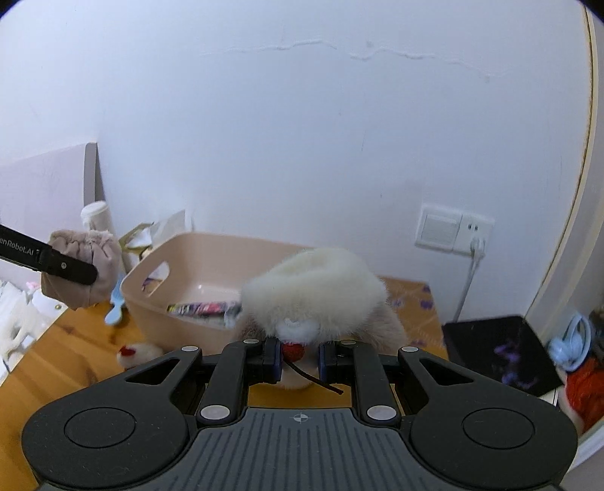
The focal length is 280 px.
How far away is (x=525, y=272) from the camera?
527mm

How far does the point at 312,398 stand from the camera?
1.123 ft

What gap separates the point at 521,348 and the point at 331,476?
26.69 inches

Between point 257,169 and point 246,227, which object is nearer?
point 257,169

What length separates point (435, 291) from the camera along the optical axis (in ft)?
1.952

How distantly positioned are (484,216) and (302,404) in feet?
1.619

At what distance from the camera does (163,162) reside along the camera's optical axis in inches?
21.22

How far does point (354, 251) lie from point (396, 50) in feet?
1.349

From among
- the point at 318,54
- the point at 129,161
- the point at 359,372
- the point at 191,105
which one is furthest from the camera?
the point at 129,161

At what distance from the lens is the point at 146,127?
19.64 inches

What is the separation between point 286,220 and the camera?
0.570m

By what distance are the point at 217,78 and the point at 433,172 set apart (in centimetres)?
45.1

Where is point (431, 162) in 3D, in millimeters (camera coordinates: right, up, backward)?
(239, 191, -461)

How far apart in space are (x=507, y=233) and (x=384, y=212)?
0.959ft

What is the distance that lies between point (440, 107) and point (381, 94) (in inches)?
4.40

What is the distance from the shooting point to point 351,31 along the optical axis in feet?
1.186

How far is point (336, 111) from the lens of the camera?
1.463ft

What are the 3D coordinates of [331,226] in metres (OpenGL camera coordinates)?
(0.057, 0.078, -0.561)

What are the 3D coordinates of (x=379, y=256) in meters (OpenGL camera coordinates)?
(0.162, 0.018, -0.577)

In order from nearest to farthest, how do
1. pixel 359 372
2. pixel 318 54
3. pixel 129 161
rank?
pixel 359 372, pixel 318 54, pixel 129 161

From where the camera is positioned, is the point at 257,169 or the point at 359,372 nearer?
the point at 359,372

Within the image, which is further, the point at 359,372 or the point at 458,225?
the point at 458,225

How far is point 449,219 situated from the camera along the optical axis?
503mm
